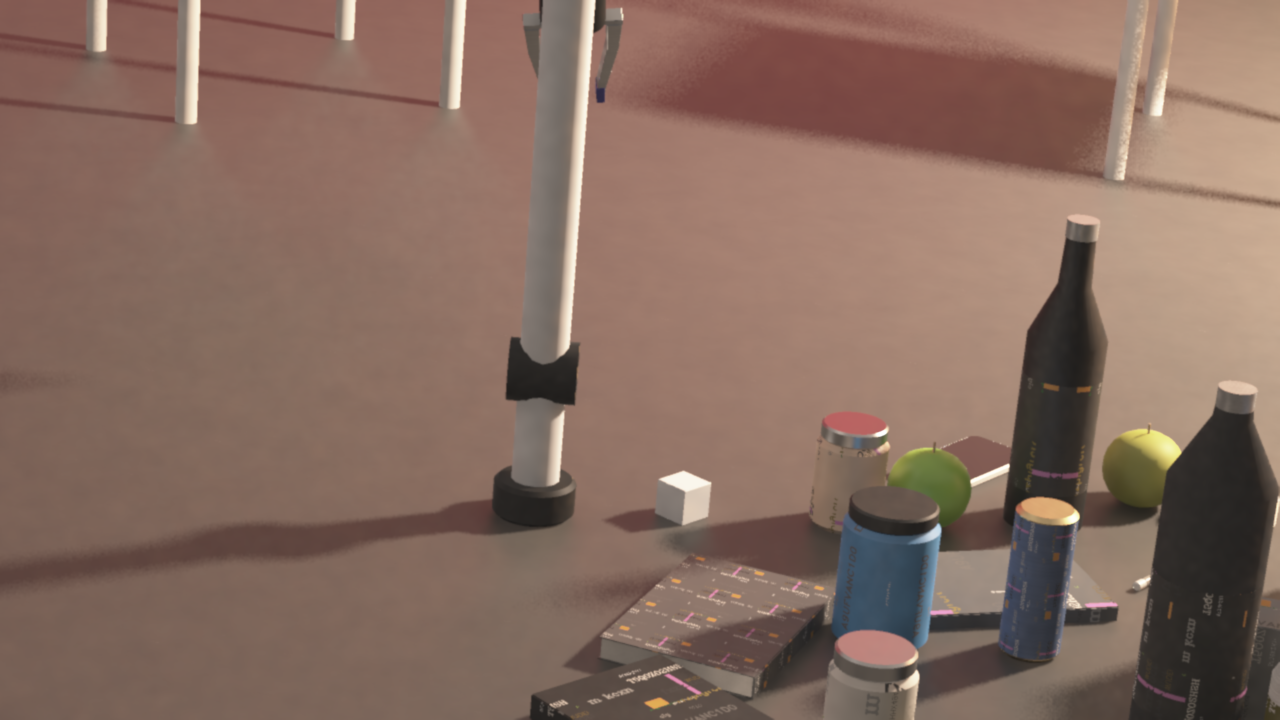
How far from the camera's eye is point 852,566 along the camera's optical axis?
8.047 feet

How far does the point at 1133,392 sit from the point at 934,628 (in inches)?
27.56

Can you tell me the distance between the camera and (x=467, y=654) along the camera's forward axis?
2.41 meters

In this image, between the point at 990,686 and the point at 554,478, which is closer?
the point at 990,686

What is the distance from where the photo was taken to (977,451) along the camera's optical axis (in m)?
2.92

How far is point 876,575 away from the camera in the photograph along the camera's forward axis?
96.11 inches

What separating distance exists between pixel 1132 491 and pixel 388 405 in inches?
29.20

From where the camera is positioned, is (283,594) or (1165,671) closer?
(1165,671)

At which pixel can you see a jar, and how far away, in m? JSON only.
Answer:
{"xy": [887, 564], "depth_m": 2.436}

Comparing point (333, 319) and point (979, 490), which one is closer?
point (979, 490)

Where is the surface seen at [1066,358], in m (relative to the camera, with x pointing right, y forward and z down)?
(0.393, 2.687, -0.001)

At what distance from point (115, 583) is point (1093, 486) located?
0.98m

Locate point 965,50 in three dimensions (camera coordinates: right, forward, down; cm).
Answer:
(51.0, 456.3, -48.5)

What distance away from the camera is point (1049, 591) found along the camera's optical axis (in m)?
2.46

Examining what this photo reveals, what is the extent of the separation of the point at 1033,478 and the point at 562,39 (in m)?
0.63

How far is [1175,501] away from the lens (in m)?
2.26

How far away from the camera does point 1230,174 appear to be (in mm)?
4002

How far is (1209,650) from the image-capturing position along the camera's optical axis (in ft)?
7.47

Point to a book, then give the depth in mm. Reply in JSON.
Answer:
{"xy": [722, 623], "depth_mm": 2458}
